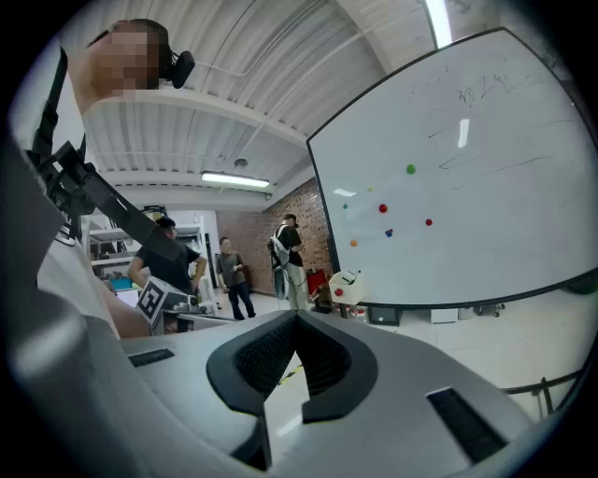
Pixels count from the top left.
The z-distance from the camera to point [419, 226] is 1.4 feet.
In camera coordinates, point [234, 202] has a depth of 10.5 feet.
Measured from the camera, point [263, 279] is 13.5 feet away.
